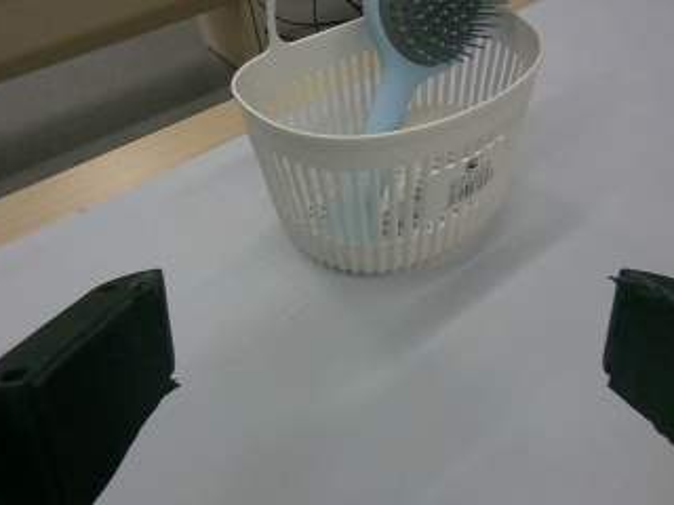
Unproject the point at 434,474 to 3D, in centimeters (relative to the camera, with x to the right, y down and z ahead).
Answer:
(4.2, 9.6, 19.6)

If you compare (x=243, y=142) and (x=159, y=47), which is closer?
(x=243, y=142)

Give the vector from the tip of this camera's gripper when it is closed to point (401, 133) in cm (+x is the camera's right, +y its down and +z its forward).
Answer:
(1.3, -5.6, 7.3)

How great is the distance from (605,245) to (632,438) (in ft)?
0.380

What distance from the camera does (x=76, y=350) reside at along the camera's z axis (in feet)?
0.216

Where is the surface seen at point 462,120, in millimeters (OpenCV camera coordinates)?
(53, -56, 192)

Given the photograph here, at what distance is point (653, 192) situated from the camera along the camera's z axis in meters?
0.290

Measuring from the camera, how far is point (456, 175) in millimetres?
216

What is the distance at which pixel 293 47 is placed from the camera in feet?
0.830

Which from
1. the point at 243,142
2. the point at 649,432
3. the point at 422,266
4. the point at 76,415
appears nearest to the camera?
the point at 76,415

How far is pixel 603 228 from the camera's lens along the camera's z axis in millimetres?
275

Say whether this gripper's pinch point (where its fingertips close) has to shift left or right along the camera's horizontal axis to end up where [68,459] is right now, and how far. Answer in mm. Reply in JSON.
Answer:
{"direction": "left", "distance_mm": 51}

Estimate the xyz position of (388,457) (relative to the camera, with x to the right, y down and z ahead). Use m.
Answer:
(0.023, 0.091, 0.202)

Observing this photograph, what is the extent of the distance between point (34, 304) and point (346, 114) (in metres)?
0.229

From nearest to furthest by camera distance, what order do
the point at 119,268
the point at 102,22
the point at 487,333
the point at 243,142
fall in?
the point at 487,333 < the point at 119,268 < the point at 243,142 < the point at 102,22

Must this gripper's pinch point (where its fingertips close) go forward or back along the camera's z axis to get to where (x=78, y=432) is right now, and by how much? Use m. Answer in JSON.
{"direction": "back", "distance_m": 0.047}

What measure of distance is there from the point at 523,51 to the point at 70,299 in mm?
304

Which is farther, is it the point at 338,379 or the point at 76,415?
the point at 338,379

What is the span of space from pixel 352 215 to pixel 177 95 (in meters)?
1.892

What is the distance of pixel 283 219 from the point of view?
27.3 centimetres

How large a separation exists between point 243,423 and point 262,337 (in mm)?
48

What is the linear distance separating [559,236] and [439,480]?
0.536ft

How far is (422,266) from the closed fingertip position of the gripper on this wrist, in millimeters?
162

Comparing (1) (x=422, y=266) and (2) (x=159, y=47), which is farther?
(2) (x=159, y=47)

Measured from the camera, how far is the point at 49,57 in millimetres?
1403

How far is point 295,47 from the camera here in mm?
254

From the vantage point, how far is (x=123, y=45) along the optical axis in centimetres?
226.6
